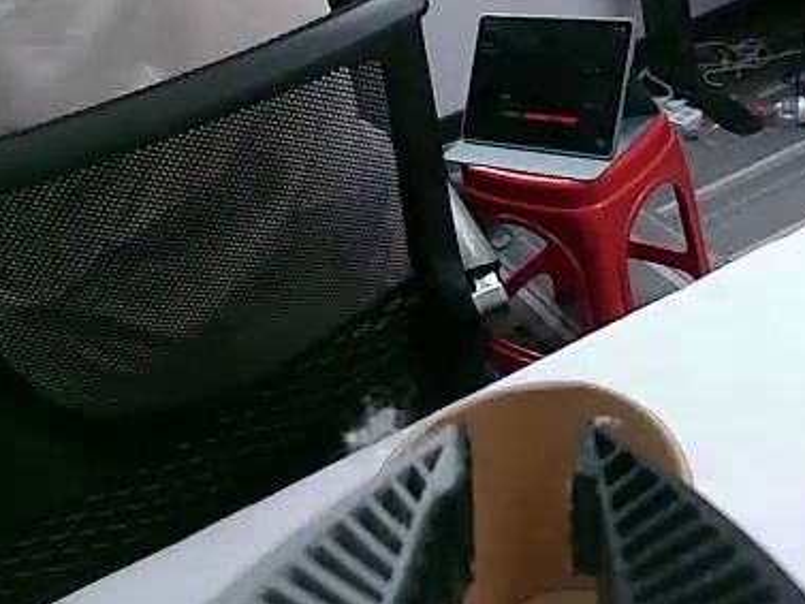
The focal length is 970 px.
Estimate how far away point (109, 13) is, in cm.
59.6
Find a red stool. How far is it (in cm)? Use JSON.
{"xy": [581, 218], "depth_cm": 115.3}
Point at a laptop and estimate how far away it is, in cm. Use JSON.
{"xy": [549, 94], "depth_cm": 121.2}
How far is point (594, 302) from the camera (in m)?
1.245
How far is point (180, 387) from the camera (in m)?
0.661
